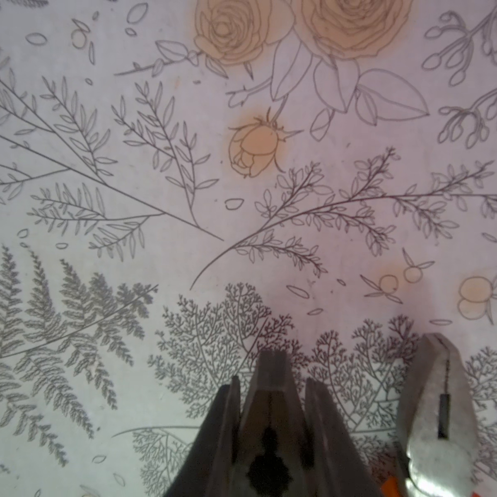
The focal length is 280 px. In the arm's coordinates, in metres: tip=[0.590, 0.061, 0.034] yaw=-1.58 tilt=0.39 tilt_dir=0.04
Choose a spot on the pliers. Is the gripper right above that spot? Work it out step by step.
Pliers: at (252, 442)
Where the gripper would land: (270, 402)
Error right in the picture ≈ -0.005 m
Error up in the picture ≈ 0.001 m
Picture right, in the arm's axes = (cos(yaw), sin(yaw)) = (cos(-1.58), sin(-1.58)) = (-0.009, -1.000)
Picture up, in the arm's axes = (-sin(yaw), cos(yaw)) = (1.000, -0.009)
Move = error right × picture right + error up × picture up = -0.005 × (-0.009, -1.000) + 0.001 × (1.000, -0.009) = (0.001, 0.005) m
Target = tip + move = (0.590, 0.061) + (0.001, 0.005) = (0.591, 0.066) m
Distance to move = √(0.001² + 0.005²) = 0.005 m
Lined up (within 0.02 m)? 0.005 < 0.02, so yes
